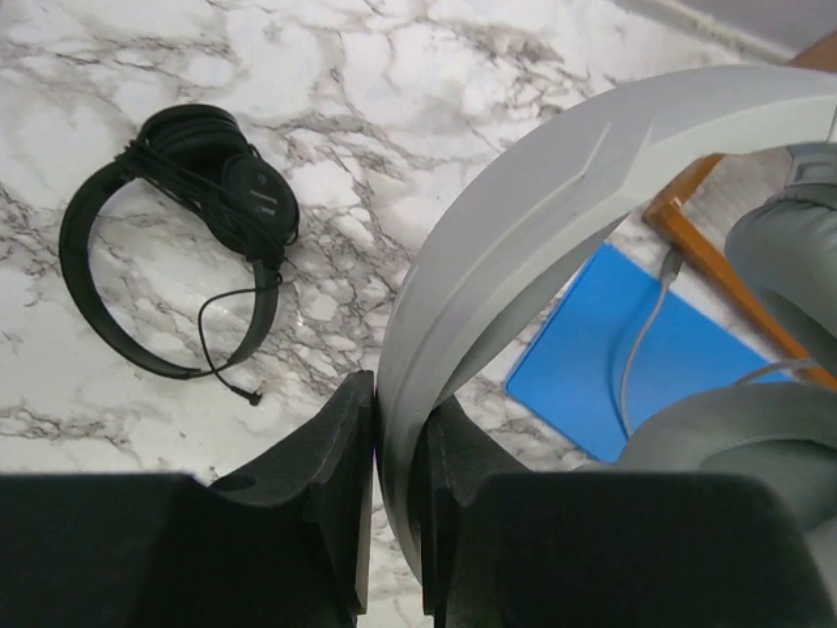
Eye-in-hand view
**Question:** the black headphones vs the blue board, which is further away
**Answer:** The blue board

**Question:** Find the true width of the black headphones. No need to be exact.
**Answer:** ~15 centimetres

